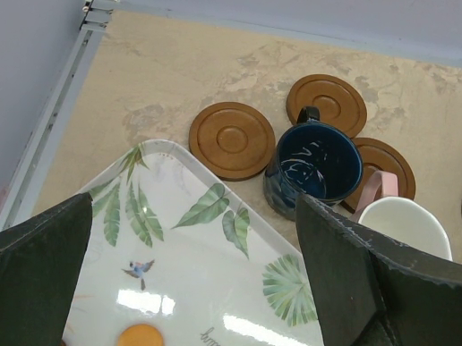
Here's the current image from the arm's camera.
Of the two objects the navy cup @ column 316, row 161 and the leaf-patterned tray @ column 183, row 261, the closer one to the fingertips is the leaf-patterned tray.
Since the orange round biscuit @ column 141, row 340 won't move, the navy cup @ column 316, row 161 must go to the left in the image to meet it.
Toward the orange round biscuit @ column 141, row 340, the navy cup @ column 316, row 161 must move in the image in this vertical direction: down.
